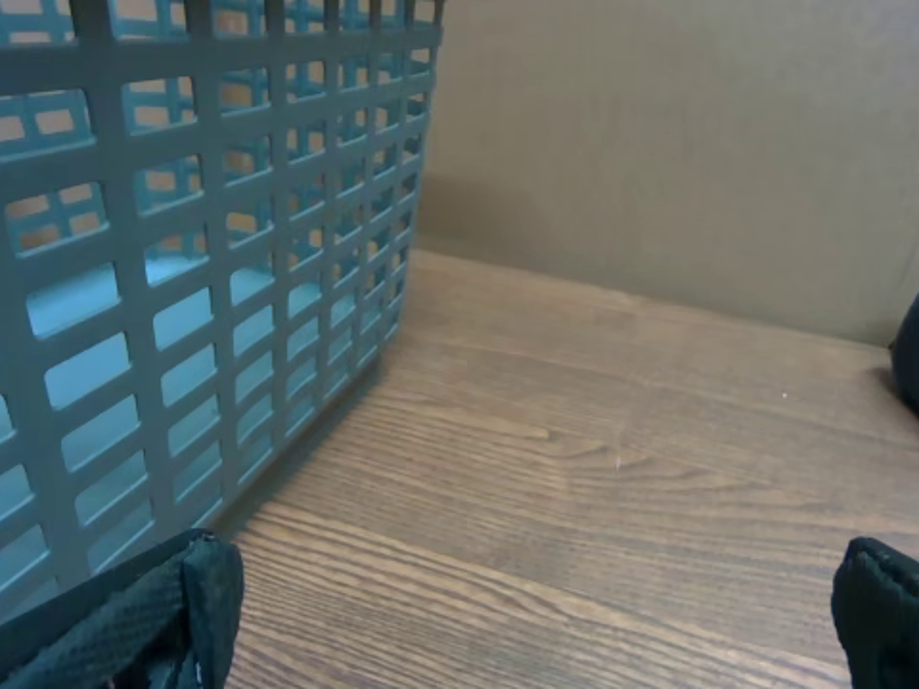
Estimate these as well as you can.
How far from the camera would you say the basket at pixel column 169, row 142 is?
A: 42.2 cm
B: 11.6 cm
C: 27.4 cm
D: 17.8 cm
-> D
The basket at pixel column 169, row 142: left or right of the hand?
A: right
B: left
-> B
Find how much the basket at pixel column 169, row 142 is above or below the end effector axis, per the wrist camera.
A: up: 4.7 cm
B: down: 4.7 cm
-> A
